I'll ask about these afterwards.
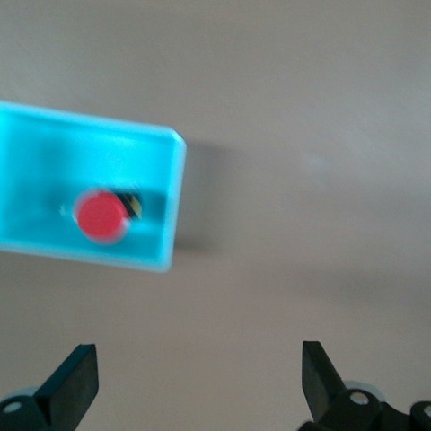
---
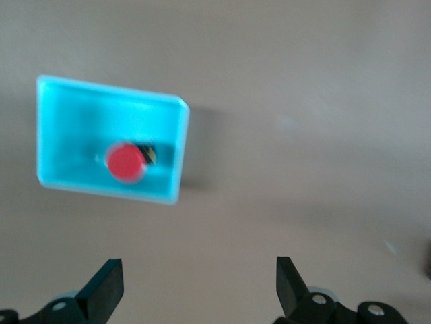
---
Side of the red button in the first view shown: left.
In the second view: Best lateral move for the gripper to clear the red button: right.
